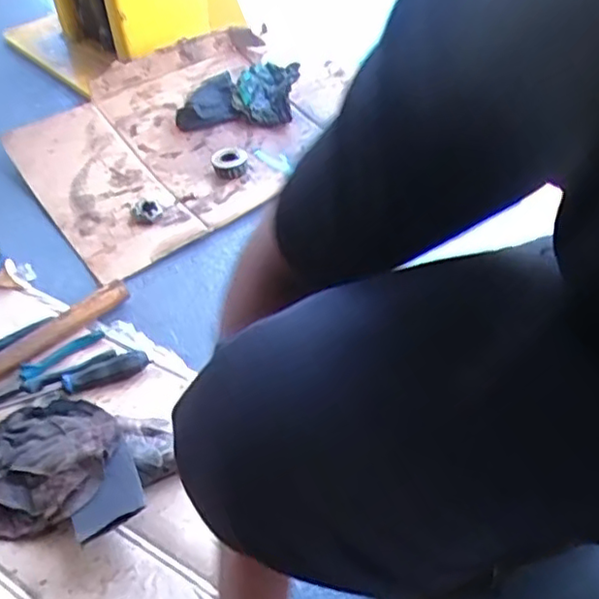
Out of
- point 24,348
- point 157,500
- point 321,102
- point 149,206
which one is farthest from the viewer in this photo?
point 321,102

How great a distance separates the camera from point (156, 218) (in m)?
0.966

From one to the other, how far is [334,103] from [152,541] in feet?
3.083

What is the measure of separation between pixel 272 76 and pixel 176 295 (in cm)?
59.6

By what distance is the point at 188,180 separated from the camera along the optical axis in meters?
1.059

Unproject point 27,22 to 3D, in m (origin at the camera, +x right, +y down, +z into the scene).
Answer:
(-0.746, -0.759, 1.748)

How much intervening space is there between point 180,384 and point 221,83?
702mm

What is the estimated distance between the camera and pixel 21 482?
25.45 inches

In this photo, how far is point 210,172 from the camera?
3.573ft

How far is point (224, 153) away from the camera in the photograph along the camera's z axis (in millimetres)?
1083

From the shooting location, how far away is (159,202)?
99.7 cm

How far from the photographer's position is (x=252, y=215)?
98.0 centimetres

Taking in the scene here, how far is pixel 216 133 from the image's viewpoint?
1.153 m

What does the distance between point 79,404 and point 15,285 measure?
0.252 metres

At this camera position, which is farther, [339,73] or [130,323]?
[339,73]

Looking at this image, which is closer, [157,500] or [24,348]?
[157,500]

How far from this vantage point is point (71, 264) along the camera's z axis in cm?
89.9

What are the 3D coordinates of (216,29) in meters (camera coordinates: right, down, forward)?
(-0.179, -0.582, 1.374)

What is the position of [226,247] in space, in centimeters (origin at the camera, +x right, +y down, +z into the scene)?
(-10.8, -7.6, 93.7)

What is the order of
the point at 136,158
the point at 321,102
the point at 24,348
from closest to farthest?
the point at 24,348 → the point at 136,158 → the point at 321,102

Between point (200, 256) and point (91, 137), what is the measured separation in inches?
13.52

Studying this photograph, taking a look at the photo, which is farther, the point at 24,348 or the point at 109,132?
the point at 109,132

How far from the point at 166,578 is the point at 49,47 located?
1.400 m
